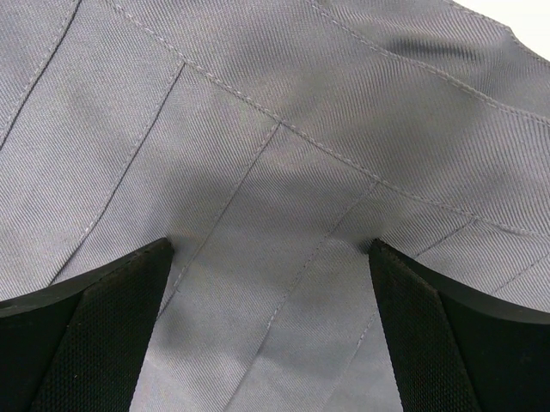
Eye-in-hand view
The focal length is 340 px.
Along the viewing direction, how far away is the point at (104, 117)?
[A] 6.5 cm
[B] 12.8 cm
B
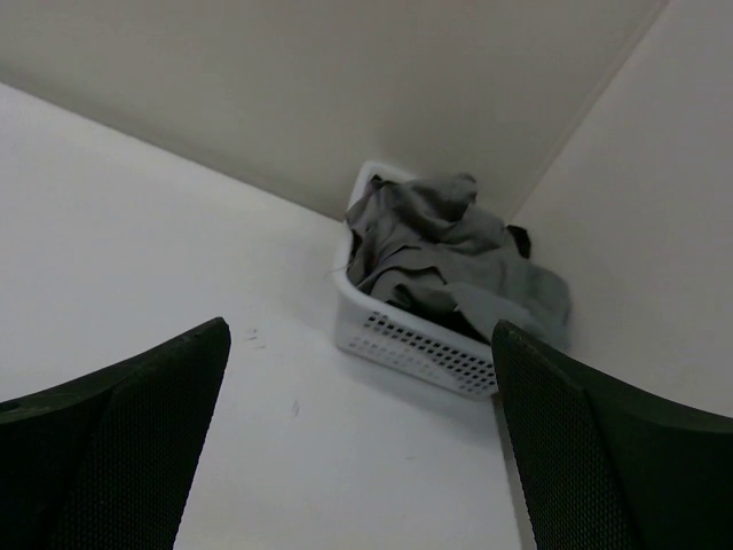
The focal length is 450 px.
Along the viewing direction, how far away is the point at (491, 55)?
[A] 39.6 cm
[B] 59.3 cm
[C] 26.5 cm
B
